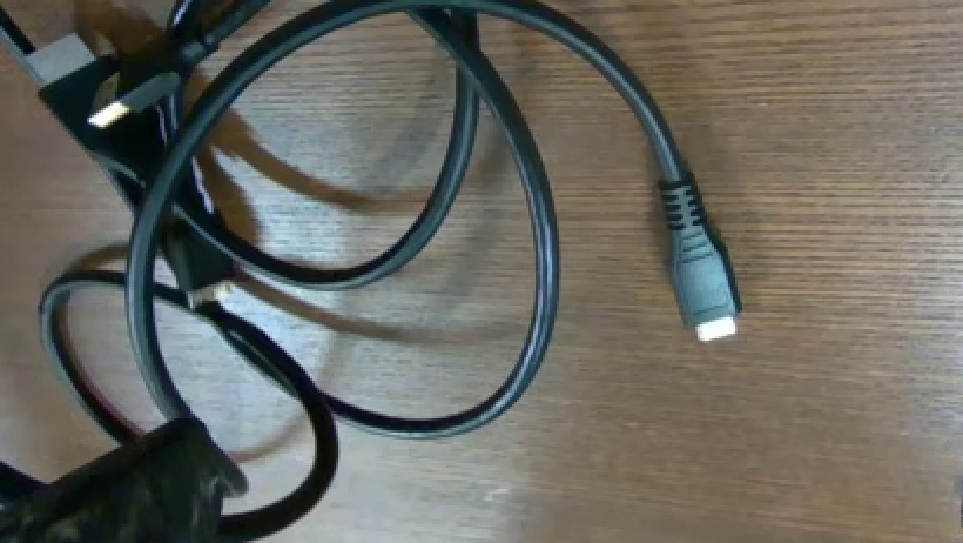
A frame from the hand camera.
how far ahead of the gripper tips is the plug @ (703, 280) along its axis 8.8 cm
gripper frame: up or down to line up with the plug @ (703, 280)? Down
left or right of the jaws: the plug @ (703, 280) Right
